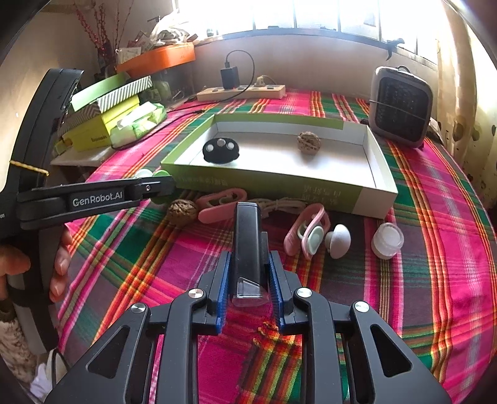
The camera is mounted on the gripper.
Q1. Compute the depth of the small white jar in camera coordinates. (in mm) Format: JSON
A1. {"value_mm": 121}

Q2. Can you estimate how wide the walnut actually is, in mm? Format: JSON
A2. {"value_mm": 29}

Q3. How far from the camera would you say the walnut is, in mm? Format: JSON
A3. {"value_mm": 161}

